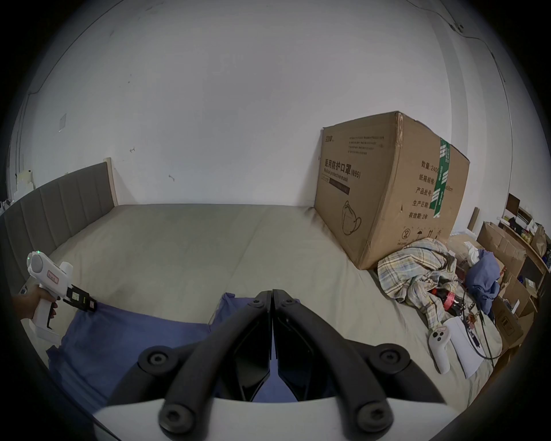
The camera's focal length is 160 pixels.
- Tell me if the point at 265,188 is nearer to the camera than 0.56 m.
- no
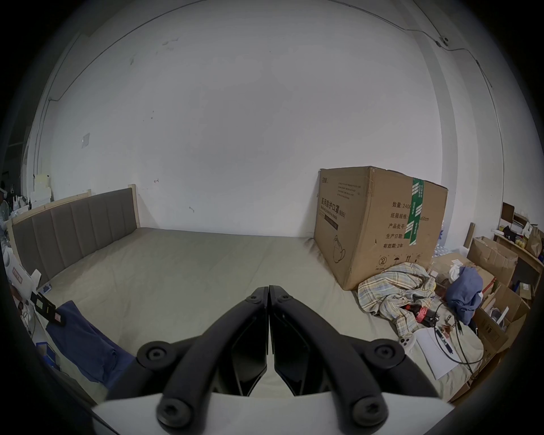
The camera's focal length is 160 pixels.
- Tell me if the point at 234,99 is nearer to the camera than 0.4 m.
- no
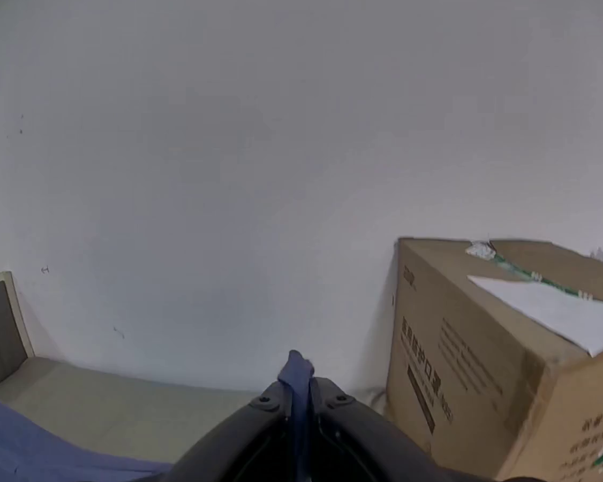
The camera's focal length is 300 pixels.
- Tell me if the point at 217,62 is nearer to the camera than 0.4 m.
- no
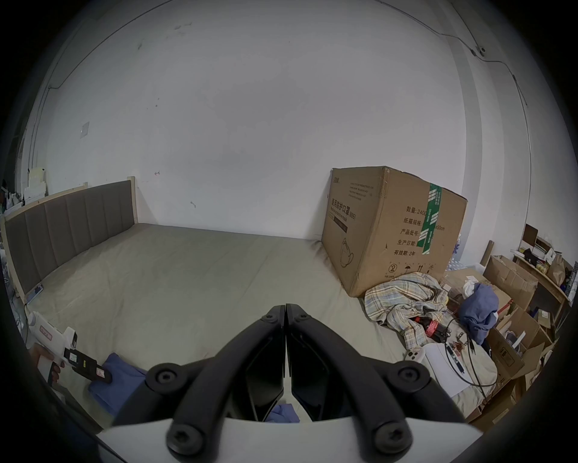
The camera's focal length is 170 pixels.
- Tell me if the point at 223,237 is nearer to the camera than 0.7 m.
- no
